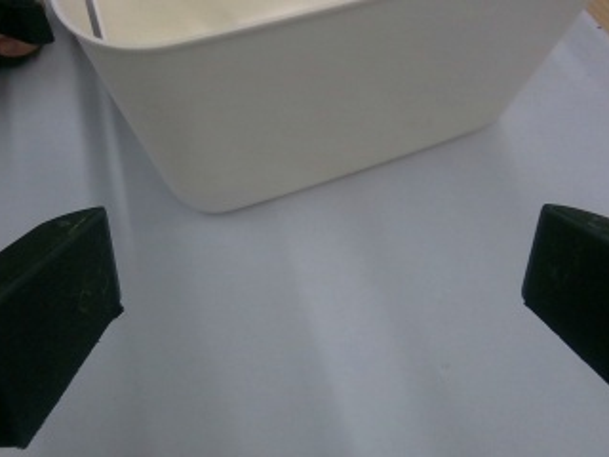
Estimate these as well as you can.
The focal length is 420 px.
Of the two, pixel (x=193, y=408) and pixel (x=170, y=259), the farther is pixel (x=170, y=259).
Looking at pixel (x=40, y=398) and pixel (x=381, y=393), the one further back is pixel (x=381, y=393).
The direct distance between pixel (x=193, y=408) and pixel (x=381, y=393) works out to 4.1 inches.
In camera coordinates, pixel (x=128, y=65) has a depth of 5.5 inches.
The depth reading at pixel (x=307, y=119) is 7.9 inches.
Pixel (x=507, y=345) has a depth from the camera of 9.4 inches.
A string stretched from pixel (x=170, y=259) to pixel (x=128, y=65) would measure 5.7 inches.
